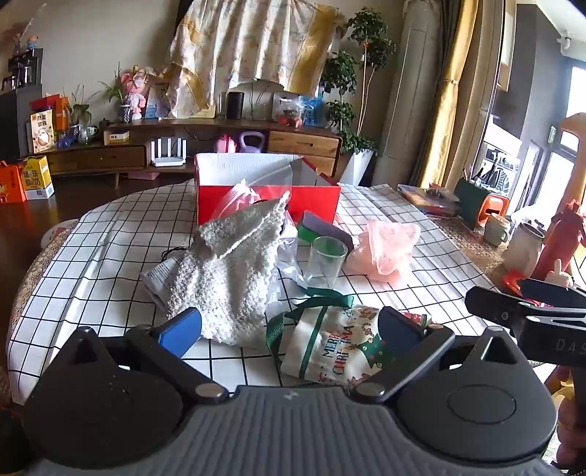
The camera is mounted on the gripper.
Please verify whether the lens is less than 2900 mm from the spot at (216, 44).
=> Yes.
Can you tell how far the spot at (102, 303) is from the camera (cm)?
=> 31.9
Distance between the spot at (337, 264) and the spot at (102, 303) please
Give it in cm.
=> 34.6
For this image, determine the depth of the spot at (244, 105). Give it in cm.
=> 189.8
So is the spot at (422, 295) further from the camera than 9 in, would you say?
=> Yes.
